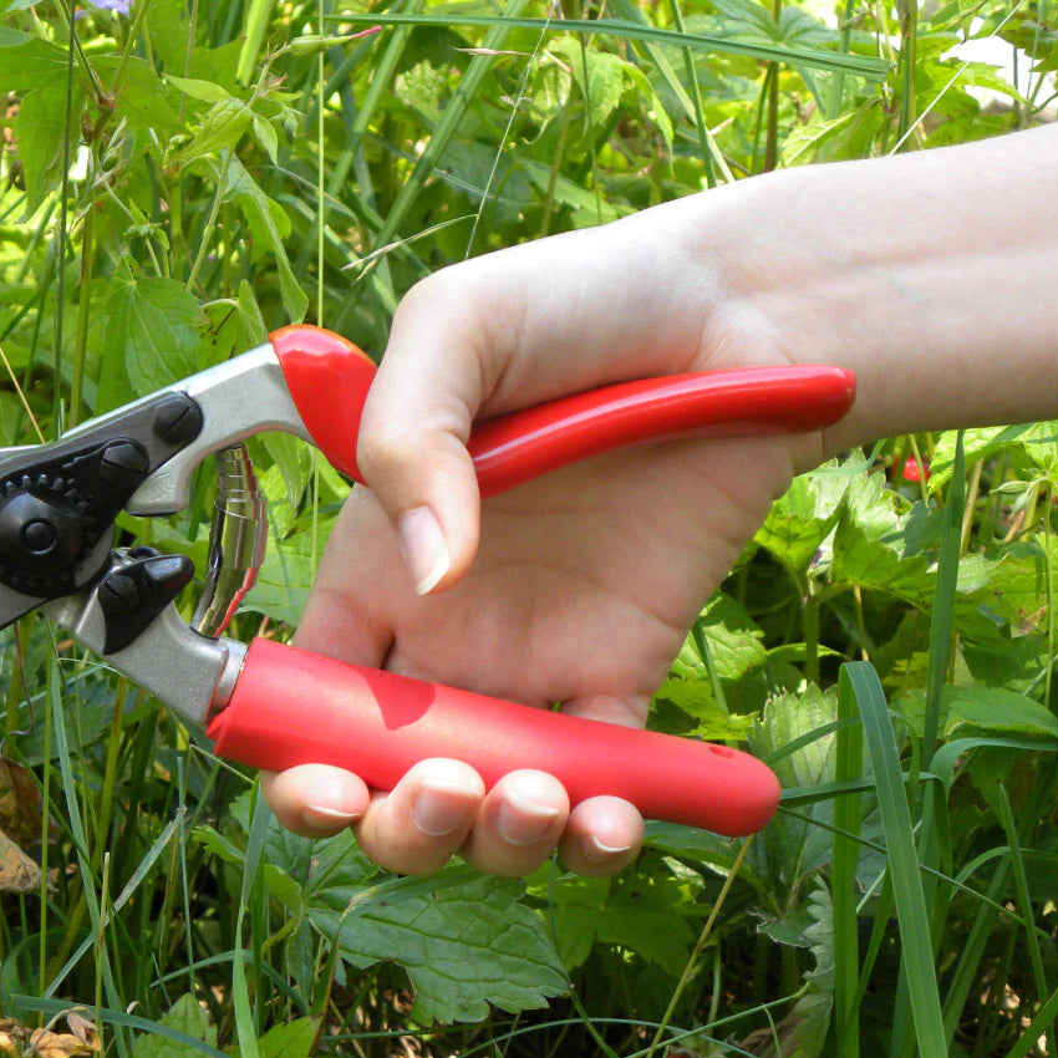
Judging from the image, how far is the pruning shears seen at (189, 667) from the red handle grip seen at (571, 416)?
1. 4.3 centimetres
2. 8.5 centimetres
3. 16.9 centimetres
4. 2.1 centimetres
2
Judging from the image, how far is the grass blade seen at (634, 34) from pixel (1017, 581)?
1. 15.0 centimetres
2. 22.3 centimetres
1
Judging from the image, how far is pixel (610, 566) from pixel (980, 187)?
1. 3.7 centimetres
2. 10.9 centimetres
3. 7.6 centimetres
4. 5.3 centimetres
2
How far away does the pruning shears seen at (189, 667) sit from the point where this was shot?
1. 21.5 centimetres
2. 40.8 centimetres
2
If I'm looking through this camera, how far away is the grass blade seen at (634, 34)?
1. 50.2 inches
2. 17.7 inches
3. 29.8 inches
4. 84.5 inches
2
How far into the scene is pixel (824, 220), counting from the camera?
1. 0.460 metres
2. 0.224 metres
1
